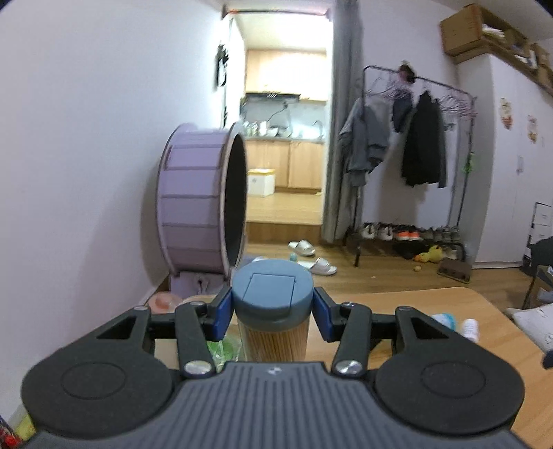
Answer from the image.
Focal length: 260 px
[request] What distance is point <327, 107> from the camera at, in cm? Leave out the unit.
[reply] 198.2
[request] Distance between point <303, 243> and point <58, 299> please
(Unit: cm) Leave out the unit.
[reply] 165.3
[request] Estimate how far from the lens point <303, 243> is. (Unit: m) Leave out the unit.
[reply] 1.943
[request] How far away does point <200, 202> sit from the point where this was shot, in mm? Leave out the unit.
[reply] 951
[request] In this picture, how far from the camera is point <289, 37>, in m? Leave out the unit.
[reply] 2.715
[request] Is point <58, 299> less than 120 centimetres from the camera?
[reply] Yes
